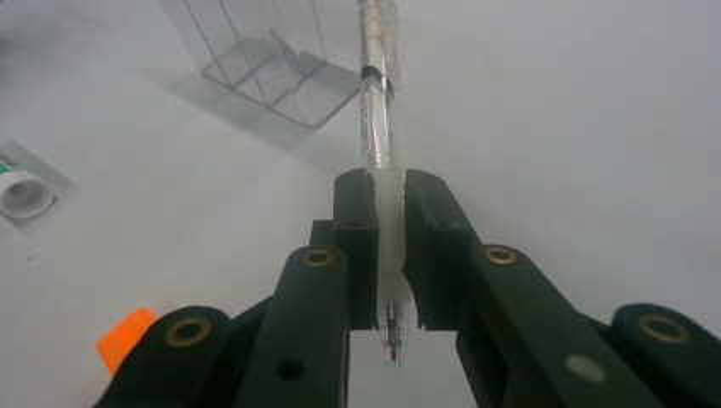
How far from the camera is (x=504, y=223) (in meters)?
0.18

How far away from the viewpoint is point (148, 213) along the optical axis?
212 millimetres

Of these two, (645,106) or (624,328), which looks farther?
(645,106)

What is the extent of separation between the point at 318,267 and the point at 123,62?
33.5 cm

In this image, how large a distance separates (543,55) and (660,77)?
0.221ft

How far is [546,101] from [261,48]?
168 mm

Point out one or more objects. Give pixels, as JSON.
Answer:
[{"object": "clear pen", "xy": [380, 128]}]

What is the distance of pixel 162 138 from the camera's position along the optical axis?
24.7 centimetres

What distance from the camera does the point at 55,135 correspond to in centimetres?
26.6

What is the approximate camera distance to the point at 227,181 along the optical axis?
0.714 ft

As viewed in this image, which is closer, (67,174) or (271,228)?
(271,228)

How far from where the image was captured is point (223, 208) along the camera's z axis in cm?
20.6

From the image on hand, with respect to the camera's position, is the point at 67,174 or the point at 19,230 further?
the point at 67,174

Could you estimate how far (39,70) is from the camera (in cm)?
32.3

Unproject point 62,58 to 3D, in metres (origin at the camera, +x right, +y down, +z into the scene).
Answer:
(-0.267, -0.132, 0.330)

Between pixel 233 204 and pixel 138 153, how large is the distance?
8.9cm

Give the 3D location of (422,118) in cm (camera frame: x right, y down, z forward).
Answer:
(3.9, -5.3, 22.5)

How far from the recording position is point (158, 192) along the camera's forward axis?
0.721 feet
